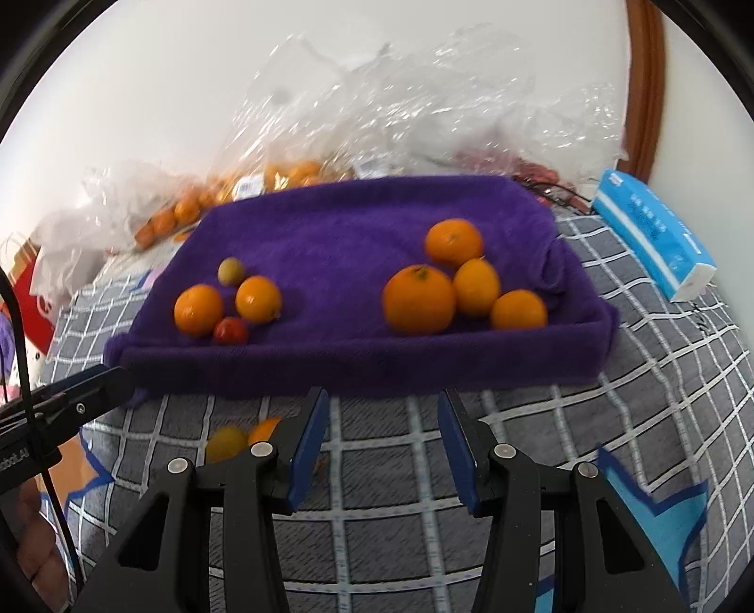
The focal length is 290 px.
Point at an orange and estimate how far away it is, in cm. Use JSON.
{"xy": [420, 296], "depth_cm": 15.6}
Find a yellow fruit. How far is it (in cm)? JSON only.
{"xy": [226, 443], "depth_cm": 12.1}
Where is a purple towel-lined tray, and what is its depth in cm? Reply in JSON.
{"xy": [331, 245], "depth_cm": 24.8}
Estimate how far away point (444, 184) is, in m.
0.267
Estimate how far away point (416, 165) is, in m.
0.288
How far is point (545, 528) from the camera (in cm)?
9.7
